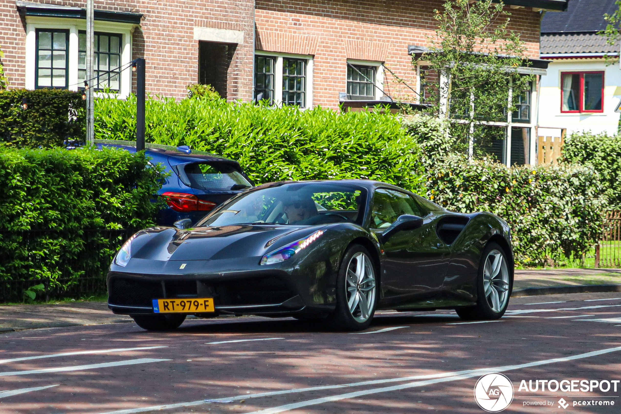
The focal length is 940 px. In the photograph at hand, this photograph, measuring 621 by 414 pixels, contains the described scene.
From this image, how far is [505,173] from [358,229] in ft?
36.2

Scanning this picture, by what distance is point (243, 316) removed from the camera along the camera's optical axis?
10914mm

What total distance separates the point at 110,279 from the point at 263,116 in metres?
7.42

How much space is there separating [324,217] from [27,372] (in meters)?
3.49

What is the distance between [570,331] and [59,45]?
15202mm

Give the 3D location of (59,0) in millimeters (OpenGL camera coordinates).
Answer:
(-5551, 4566, -20734)

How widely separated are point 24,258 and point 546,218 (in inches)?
462

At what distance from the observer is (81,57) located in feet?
69.2

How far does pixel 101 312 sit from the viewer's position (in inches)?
416

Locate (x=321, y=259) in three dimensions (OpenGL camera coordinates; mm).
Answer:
(93, -443, -7887)

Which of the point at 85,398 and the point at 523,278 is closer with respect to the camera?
the point at 85,398

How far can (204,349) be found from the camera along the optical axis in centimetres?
689

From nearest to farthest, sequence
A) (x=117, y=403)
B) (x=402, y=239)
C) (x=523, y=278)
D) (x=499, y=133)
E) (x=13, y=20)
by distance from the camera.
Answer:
(x=117, y=403)
(x=402, y=239)
(x=523, y=278)
(x=13, y=20)
(x=499, y=133)

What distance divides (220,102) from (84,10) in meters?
6.45

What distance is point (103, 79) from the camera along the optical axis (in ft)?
70.3

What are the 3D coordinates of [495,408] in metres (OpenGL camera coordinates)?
(0.99, -1.08, -5.02)

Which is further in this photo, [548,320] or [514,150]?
[514,150]

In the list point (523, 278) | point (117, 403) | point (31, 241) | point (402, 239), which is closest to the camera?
point (117, 403)

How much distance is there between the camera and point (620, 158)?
2833 centimetres

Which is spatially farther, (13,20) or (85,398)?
(13,20)

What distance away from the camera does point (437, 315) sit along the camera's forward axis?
11.0m

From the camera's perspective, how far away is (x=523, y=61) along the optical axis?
88.6 ft

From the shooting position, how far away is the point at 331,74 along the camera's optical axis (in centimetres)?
2473
